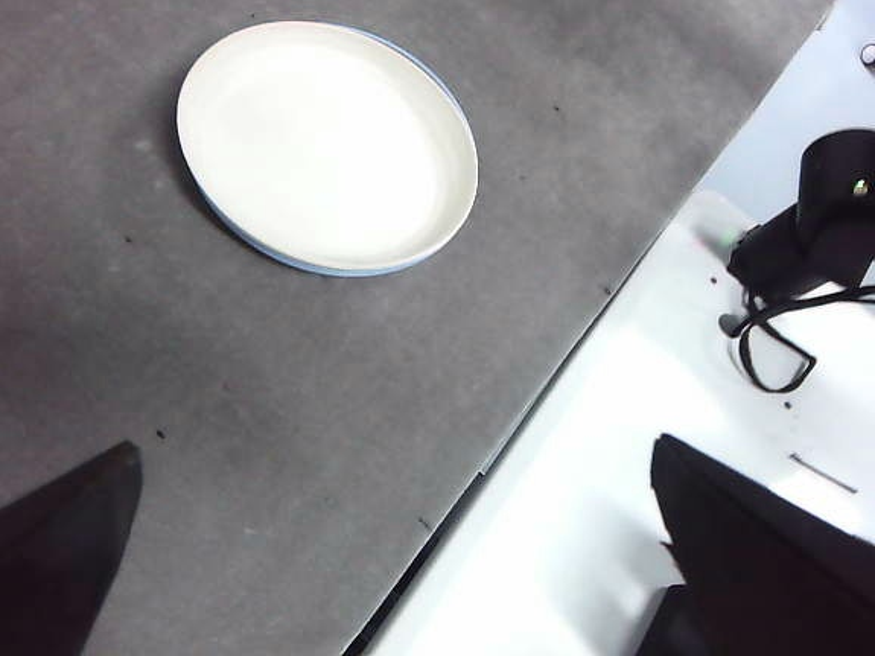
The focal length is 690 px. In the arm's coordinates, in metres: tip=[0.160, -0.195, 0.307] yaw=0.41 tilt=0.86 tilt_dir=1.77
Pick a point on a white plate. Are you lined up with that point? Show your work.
White plate: pixel (329, 148)
Spot straight below the gripper: (280, 589)
Gap right in the image ≈ 0.012 m
Gap up in the image ≈ 0.281 m
Image right, in the arm's axes = (cos(yaw), sin(yaw)) = (cos(0.41), sin(0.41)) = (0.917, 0.399)
Image up, in the arm's axes = (-sin(yaw), cos(yaw)) = (-0.399, 0.917)
Move = gap right * image right + gap up * image up = 0.012 * (0.917, 0.399) + 0.281 * (-0.399, 0.917) = (-0.101, 0.262) m
Target = tip + move = (0.160, -0.195) + (-0.101, 0.262) = (0.059, 0.067) m
Distance to move = sqrt((-0.101)^2 + 0.262^2) = 0.281 m
Lined up (within 0.02 m)? 0.281 >= 0.02, so no
